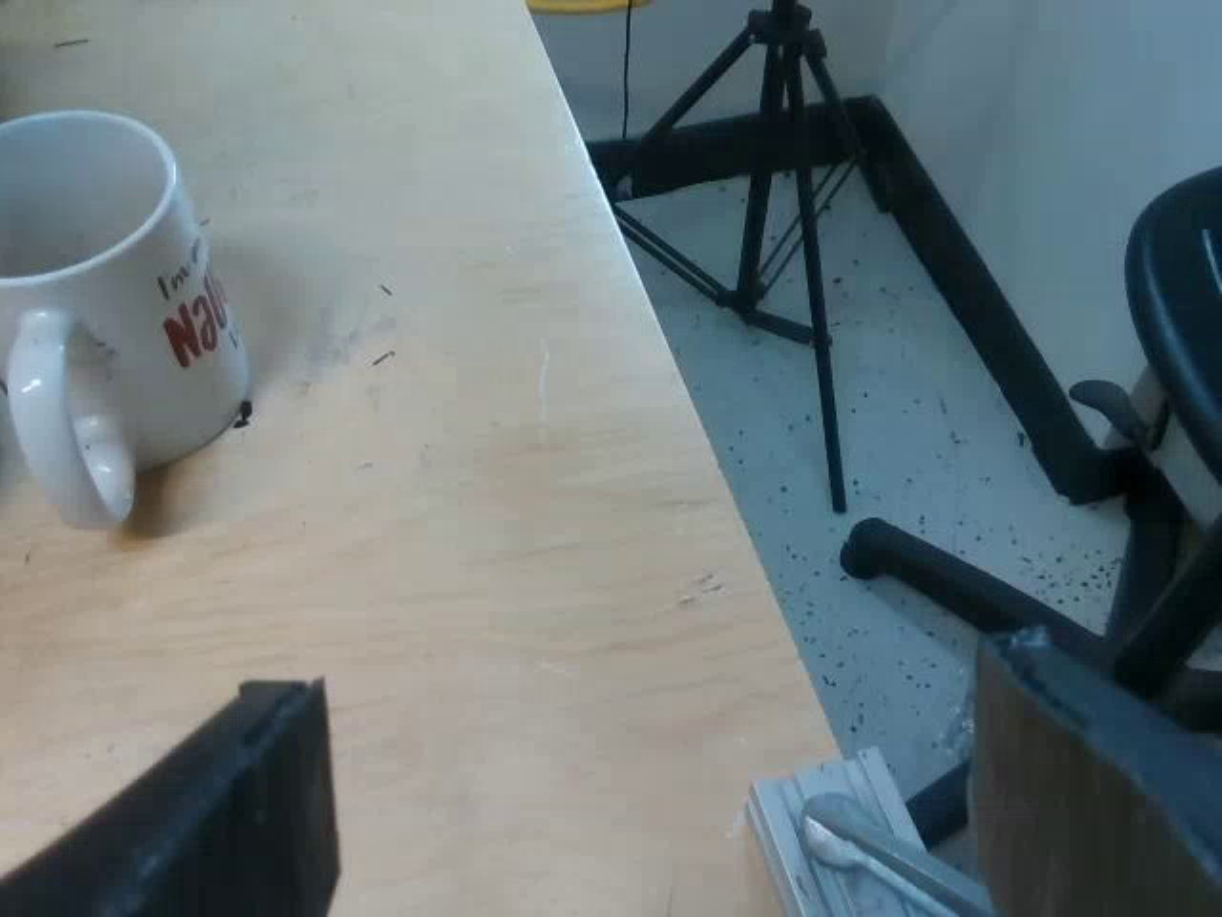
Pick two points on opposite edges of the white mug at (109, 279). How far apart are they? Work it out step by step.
Real size ≈ 12.1 cm
Endpoints: (79, 111), (143, 466)
Apparent size = √((143 - 79)² + (466 - 111)²) = 361 px
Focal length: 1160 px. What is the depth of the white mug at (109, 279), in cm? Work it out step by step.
Distance from the camera = focal length · real size / apparent size = 1160 · 12.1 / 361 = 38.9 cm
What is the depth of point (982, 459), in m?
1.366
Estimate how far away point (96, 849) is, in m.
0.080
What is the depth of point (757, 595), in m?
0.396
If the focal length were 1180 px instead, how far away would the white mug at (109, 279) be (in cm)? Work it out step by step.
Distance from the camera = focal length · real size / apparent size = 1180 · 12.1 / 361 = 39.6 cm
